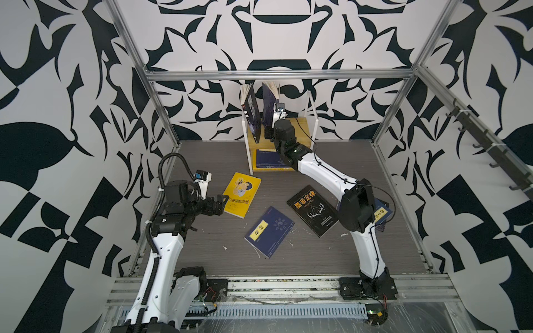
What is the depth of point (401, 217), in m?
0.97
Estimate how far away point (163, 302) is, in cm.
42.5
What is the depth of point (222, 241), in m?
0.88
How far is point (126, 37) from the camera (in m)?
0.82
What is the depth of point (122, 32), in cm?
80.9
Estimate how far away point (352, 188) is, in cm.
56.2
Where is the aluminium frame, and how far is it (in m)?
(418, 74), 0.907 m
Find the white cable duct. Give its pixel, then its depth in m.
(338, 311), 0.716 m
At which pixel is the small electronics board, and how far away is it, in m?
(377, 314), 0.714 m
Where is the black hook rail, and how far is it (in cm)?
(469, 124), 66.4 cm
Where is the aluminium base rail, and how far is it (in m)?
(430, 289), 0.774 m
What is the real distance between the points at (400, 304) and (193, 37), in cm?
124.8
